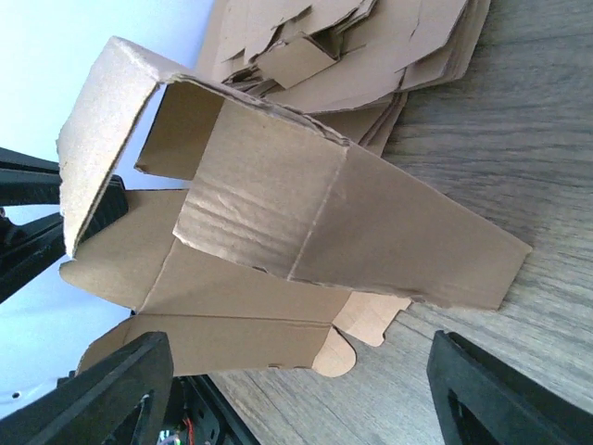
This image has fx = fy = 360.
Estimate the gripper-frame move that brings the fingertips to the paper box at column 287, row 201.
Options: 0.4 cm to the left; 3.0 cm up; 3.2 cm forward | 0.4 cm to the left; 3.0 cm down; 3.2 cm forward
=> 0.4 cm to the left; 3.0 cm up; 3.2 cm forward
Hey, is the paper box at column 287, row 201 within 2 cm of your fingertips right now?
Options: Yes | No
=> No
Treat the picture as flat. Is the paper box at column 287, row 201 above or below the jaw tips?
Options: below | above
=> above
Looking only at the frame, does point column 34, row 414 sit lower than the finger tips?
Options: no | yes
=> yes
